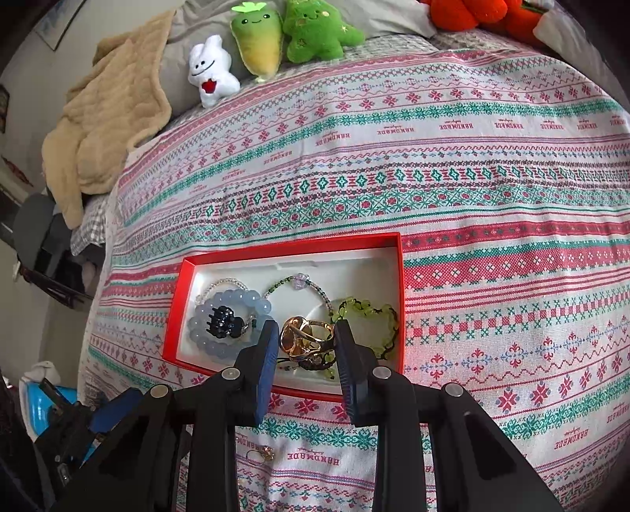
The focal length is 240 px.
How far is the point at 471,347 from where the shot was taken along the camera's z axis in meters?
0.133

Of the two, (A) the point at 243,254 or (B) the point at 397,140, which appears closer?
(A) the point at 243,254

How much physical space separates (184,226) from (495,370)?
35.2 cm

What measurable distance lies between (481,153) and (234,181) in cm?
29.4

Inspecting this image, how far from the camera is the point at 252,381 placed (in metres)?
0.076

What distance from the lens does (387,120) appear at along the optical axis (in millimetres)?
229

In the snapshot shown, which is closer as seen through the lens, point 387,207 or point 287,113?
point 387,207

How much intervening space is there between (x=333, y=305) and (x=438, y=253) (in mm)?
92

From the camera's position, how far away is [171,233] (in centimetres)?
28.9

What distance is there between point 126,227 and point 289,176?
16.47 inches

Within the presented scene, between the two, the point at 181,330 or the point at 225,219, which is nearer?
the point at 181,330

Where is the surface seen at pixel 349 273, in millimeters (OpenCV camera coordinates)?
(26, 4, 153)

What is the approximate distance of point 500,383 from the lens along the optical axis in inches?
4.28

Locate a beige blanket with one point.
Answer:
[102,117]

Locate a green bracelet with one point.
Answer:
(370, 311)

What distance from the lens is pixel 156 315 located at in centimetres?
24.9

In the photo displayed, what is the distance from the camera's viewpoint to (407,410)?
0.059 meters

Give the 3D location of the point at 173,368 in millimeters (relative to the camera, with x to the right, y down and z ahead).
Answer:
(-144, 110, 214)

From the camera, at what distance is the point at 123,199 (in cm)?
47.0
